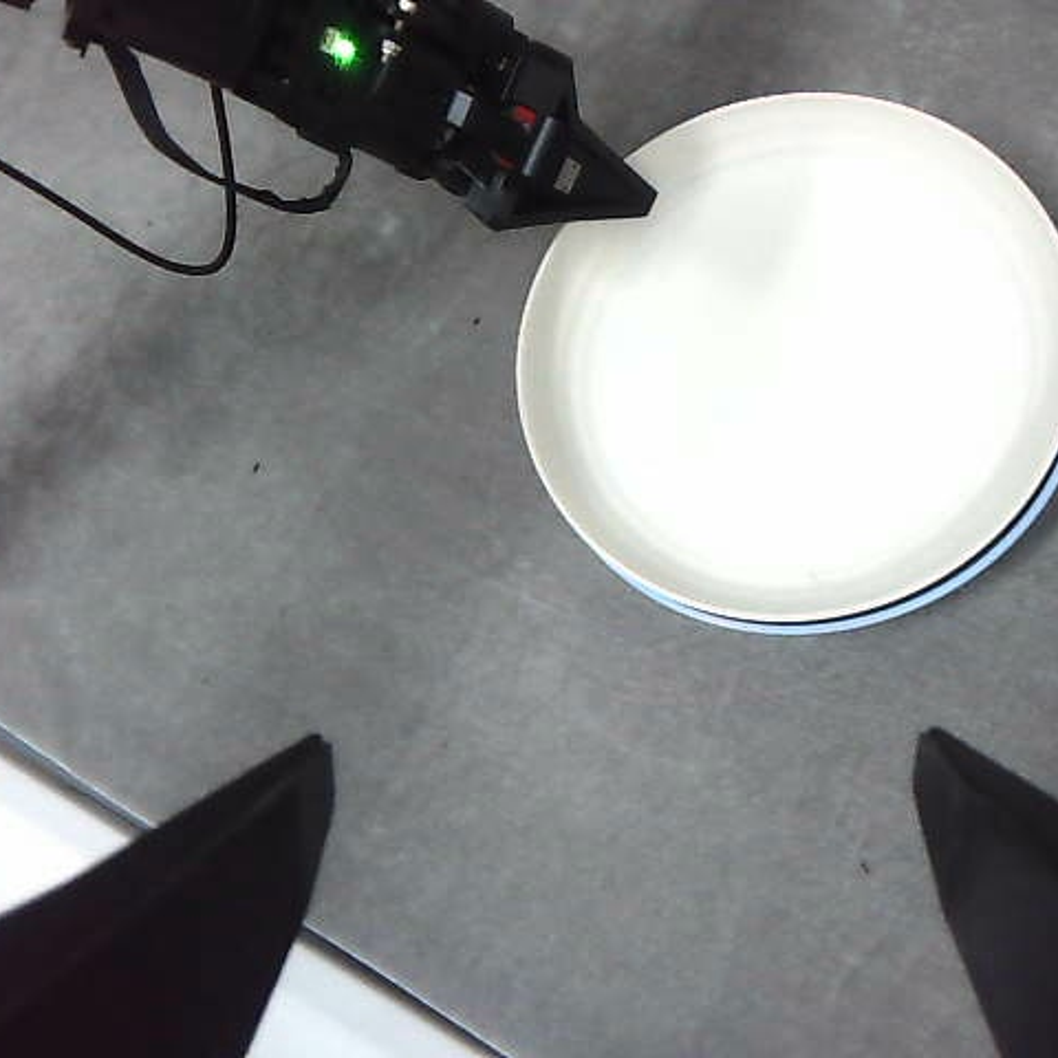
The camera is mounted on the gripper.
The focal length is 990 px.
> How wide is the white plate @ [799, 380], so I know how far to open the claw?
20.7 cm
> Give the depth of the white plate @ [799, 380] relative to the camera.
39.3 cm
